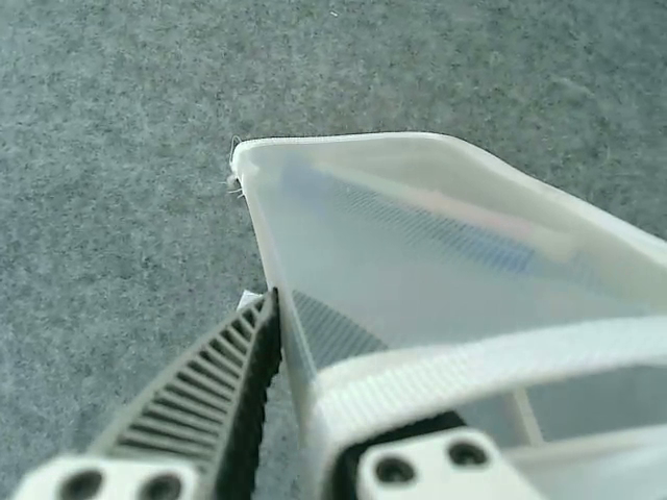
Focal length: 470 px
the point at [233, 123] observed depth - 26 centimeters
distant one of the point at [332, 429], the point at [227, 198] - the point at [227, 198]
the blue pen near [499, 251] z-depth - 24 centimeters
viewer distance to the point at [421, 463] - 7 centimeters
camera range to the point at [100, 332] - 24 centimeters
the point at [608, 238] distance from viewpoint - 25 centimeters
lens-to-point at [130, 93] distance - 26 centimeters
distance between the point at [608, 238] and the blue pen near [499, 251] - 6 centimeters
